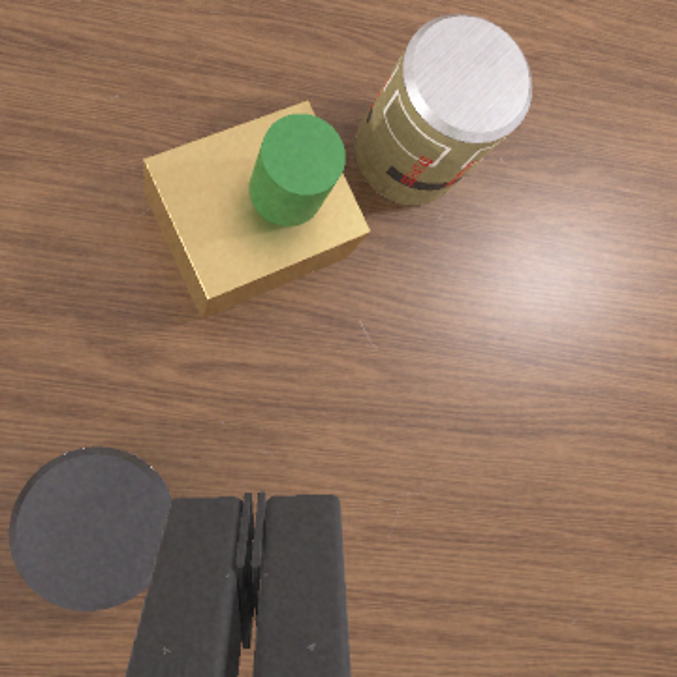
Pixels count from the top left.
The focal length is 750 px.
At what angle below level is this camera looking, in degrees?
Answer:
74 deg
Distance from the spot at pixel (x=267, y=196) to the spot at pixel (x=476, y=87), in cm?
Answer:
12.6 cm
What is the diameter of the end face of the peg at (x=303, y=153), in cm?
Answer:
4.2 cm
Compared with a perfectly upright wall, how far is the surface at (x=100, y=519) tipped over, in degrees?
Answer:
90 deg
